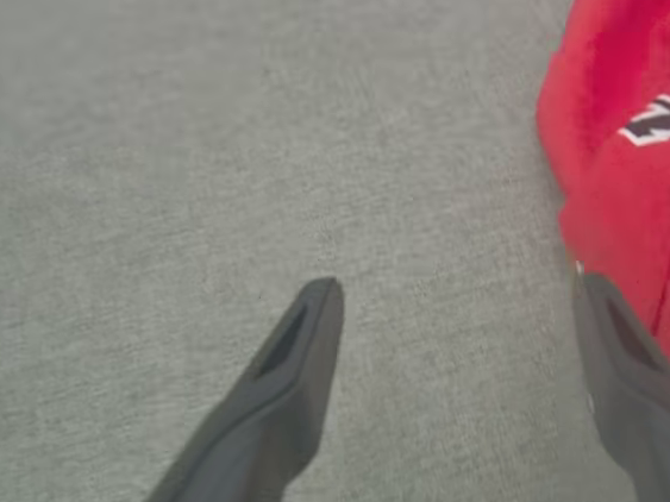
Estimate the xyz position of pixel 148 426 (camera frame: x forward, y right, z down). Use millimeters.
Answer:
(193, -55, 53)

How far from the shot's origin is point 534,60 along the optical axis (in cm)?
21.7

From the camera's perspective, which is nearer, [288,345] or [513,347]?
[288,345]

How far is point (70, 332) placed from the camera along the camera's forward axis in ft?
0.701

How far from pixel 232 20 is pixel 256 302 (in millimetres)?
133

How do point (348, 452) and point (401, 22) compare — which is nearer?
point (348, 452)

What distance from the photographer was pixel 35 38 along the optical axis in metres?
0.292

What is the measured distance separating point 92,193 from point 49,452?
9.1 cm

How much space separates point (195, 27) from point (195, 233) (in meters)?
0.104

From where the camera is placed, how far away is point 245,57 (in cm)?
25.2

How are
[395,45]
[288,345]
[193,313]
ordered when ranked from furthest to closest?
1. [395,45]
2. [193,313]
3. [288,345]

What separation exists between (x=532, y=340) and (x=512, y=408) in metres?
0.022

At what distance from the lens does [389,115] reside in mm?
221

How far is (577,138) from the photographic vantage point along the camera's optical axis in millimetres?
171

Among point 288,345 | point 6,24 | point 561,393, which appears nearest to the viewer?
point 288,345

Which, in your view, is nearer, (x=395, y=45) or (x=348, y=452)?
(x=348, y=452)

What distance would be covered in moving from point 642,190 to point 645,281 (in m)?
0.023

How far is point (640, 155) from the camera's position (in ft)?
0.451

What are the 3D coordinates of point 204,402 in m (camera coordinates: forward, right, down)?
(0.192, -0.038, 0.046)

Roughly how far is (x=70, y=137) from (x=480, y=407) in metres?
0.189

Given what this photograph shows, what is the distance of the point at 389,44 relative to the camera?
0.779 ft

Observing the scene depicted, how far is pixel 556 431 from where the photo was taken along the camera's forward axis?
0.162m

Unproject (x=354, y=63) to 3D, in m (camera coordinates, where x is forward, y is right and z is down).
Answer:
(0.237, 0.008, -0.075)
